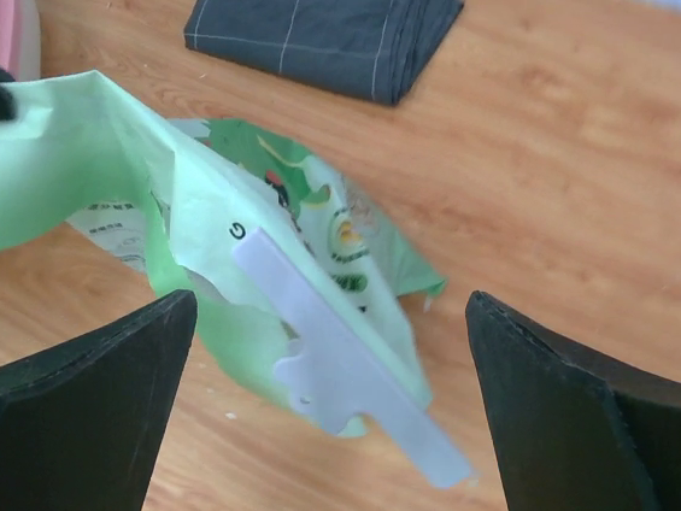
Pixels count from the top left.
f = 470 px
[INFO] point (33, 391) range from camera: 8 centimetres.
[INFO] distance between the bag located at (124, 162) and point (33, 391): 18 centimetres.
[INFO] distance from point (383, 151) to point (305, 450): 27 centimetres.
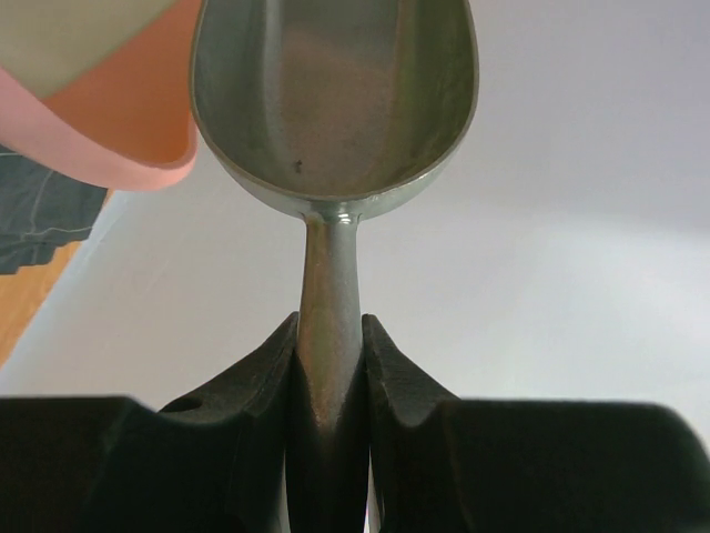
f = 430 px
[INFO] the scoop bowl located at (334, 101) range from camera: 15 centimetres.
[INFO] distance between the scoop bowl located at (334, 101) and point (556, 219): 41 centimetres.
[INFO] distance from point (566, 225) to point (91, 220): 49 centimetres.
